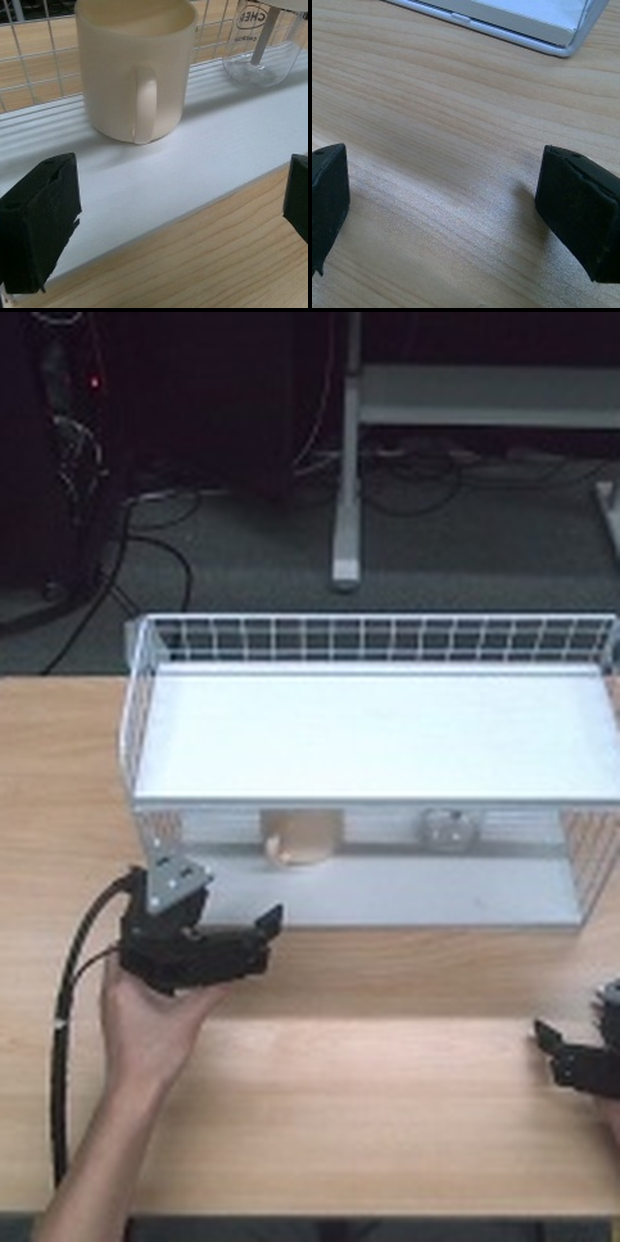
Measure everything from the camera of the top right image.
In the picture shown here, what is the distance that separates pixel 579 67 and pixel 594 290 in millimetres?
103

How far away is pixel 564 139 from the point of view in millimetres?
128

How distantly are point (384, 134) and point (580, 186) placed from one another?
0.077m

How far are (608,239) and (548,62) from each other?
10.3cm

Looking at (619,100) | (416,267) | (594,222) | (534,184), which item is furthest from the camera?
(619,100)

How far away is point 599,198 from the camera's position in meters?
0.072

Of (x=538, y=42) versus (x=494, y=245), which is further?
(x=538, y=42)

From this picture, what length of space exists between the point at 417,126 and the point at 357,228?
50mm

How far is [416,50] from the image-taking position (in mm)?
141

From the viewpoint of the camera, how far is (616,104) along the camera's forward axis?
5.58 inches

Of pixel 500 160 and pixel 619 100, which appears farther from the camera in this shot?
pixel 619 100

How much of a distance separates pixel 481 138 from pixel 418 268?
0.059 m

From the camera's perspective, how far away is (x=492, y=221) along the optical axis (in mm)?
106

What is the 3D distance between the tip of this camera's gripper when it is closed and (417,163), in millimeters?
11

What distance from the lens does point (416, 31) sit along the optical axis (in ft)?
0.485

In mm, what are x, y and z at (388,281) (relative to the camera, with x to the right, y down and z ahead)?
(-26, 43, 90)

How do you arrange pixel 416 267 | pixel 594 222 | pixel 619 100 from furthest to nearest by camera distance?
pixel 619 100 → pixel 416 267 → pixel 594 222

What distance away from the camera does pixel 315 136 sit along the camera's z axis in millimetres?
111

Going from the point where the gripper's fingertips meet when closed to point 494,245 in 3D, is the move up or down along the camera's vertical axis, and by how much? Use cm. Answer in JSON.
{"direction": "down", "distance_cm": 2.4}

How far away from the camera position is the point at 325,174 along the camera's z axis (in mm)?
70

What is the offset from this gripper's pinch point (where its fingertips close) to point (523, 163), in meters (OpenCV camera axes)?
(0.033, -0.005, 0.008)

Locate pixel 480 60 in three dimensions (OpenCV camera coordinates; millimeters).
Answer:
(7, -47, 144)

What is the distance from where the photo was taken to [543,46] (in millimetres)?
146

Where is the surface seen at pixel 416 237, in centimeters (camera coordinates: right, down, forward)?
(-1.8, 3.0, 9.9)

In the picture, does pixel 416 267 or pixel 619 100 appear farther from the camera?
pixel 619 100

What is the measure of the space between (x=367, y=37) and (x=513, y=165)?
100 mm

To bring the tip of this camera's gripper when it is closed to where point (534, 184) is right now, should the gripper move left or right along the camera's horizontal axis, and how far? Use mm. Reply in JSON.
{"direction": "right", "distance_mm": 36}
